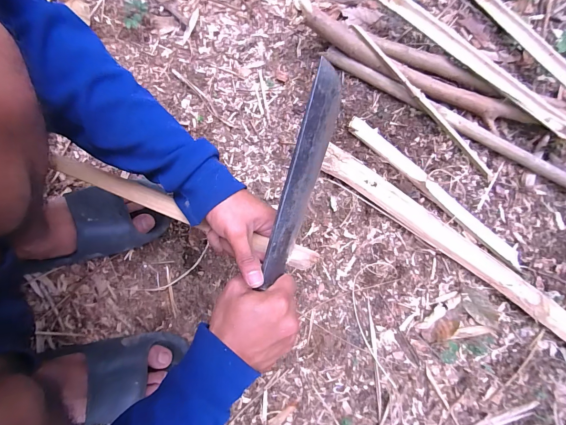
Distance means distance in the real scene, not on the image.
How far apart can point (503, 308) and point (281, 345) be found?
1.395ft

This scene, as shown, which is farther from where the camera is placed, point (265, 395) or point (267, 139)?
point (267, 139)

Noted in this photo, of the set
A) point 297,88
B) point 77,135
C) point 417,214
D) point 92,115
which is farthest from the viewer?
point 297,88

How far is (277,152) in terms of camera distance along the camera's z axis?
54.8 centimetres

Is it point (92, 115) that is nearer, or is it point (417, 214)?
point (92, 115)

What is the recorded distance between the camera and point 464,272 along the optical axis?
527 millimetres

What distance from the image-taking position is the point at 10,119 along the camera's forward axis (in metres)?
0.178

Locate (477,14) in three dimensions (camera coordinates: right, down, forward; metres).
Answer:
(0.373, -0.382, 0.634)

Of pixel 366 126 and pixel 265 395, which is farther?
pixel 366 126

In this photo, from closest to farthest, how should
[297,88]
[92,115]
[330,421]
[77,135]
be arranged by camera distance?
[92,115] → [77,135] → [330,421] → [297,88]

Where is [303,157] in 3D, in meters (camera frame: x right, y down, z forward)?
(0.017, -0.049, 0.279)

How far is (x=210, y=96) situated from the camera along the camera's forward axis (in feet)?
1.824

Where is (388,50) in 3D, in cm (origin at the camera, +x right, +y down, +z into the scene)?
(18.2, -28.2, 56.0)

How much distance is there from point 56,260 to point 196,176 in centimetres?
32.4

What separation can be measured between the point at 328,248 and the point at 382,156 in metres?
0.187

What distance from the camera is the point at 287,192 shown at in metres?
0.286

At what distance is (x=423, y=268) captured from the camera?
526 millimetres

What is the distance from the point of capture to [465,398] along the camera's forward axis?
0.496m

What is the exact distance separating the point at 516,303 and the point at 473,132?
29.3cm

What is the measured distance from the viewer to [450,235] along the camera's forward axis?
52.2 centimetres

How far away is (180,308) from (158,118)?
1.043 ft

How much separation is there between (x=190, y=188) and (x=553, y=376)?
63.2cm

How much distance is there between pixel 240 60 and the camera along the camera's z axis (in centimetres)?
58.1
